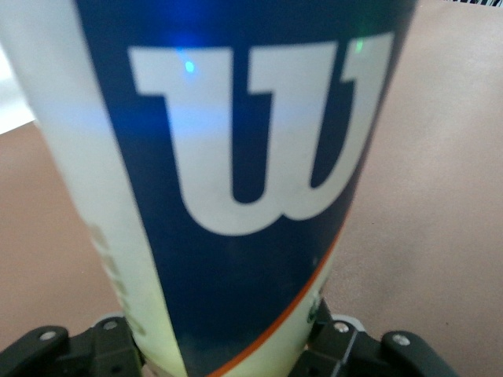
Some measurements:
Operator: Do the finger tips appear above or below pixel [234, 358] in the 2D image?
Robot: The finger tips appear above pixel [234, 358] in the 2D image.
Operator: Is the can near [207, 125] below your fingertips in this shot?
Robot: No.
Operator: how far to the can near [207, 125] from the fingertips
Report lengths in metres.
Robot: 0.136 metres from the fingertips.
